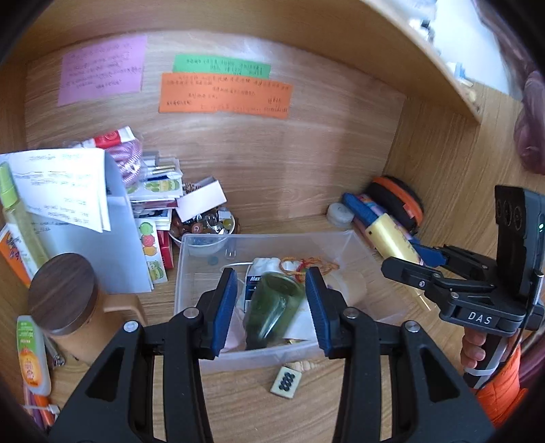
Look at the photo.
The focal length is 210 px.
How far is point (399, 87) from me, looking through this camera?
31.8 cm

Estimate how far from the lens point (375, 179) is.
47.7 cm

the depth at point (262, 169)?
37.2 cm

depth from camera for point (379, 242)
16.4 cm

